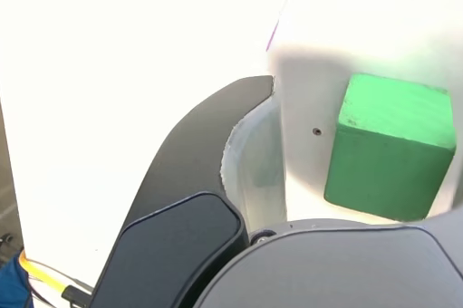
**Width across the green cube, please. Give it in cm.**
4.0 centimeters

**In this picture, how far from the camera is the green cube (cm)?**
12.4 centimeters

